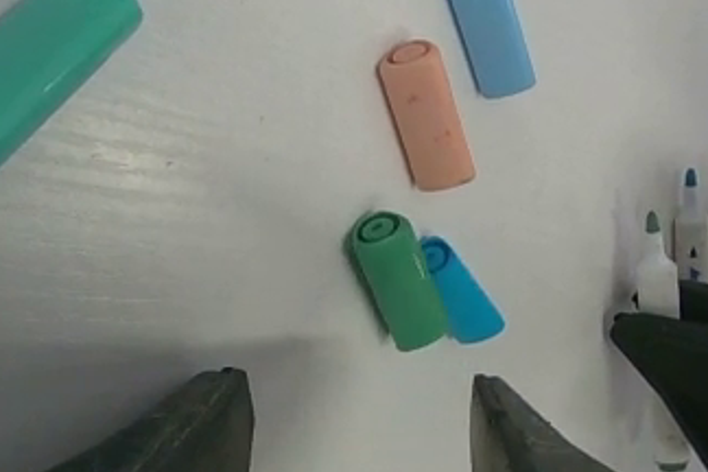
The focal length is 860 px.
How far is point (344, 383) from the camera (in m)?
0.18
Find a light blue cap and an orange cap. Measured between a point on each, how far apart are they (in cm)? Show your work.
Light blue cap: at (488, 25), depth ≈ 18.6 cm
Orange cap: at (427, 114), depth ≈ 17.3 cm
Gap in the image plane ≈ 2.6 cm
Depth gap = 18.6 − 17.3 = 1.3 cm
Straight-line distance = √(gap in the image plane² + depth gap²) = √(2.6² + 1.3²) = 2.9 cm
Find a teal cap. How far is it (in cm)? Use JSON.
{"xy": [25, 68], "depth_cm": 10.5}
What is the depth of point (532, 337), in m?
0.25
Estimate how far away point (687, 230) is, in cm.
32.2
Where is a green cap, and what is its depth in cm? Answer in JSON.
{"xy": [396, 282], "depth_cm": 17.4}
